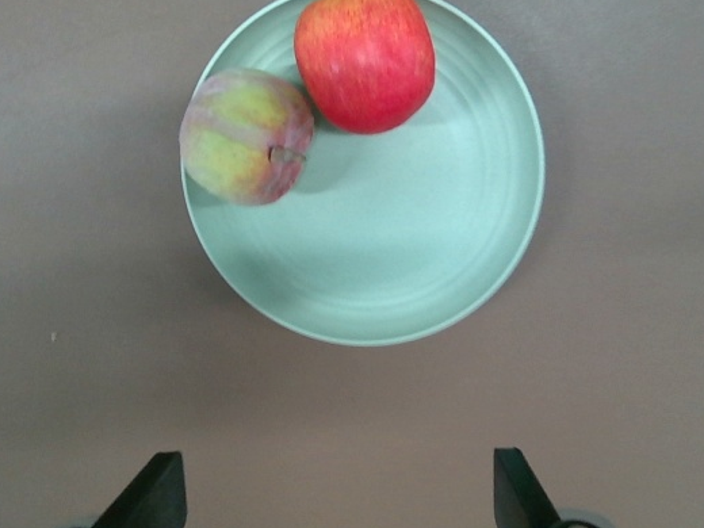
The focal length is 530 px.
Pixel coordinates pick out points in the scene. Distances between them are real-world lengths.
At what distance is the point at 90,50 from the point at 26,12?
0.044 metres

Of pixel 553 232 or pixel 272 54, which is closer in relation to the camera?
pixel 272 54

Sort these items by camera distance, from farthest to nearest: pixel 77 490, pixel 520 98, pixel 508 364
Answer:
pixel 77 490 → pixel 508 364 → pixel 520 98

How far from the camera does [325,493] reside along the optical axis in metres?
0.447

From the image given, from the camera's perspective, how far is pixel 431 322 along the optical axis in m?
0.363

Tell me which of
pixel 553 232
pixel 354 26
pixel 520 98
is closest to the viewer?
pixel 354 26

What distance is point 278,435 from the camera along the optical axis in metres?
0.432

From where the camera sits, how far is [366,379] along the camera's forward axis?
40.4 centimetres

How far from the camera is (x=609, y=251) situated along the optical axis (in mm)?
348

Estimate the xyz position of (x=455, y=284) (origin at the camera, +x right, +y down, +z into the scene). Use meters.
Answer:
(0.072, 0.014, 0.359)

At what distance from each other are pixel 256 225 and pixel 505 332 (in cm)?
19.4

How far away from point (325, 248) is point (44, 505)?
1.226 feet

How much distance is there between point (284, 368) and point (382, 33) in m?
0.263

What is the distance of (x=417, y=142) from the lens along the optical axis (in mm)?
337

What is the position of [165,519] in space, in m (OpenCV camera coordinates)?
(-0.048, 0.066, 0.137)

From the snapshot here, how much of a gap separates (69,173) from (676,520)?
54.3cm

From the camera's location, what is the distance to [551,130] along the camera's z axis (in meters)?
0.327

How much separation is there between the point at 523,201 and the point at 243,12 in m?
0.211

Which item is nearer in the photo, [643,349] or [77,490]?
[643,349]

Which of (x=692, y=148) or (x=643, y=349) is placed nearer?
(x=692, y=148)

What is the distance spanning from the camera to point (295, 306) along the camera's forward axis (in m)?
0.373

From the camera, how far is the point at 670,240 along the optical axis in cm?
34.0

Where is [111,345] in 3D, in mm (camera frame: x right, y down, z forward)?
(-190, 65, 421)
